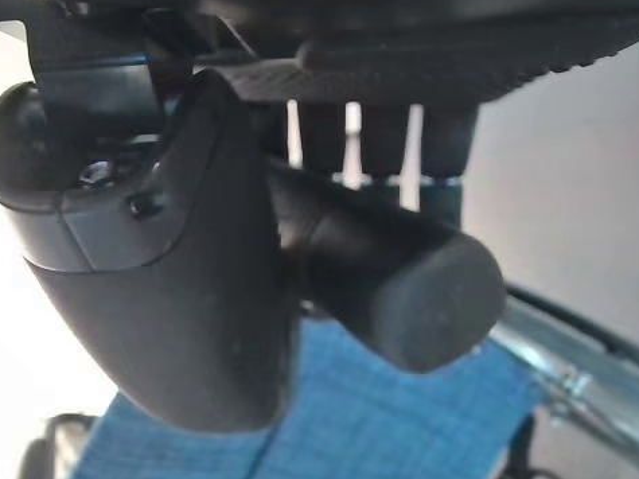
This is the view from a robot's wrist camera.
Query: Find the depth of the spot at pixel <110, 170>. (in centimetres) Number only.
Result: 5.9
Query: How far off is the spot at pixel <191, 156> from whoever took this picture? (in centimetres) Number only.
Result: 6.1
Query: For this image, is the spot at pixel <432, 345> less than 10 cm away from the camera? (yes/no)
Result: Yes.
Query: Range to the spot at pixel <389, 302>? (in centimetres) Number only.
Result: 7.2
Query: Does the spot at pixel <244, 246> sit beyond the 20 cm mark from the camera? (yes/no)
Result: No.
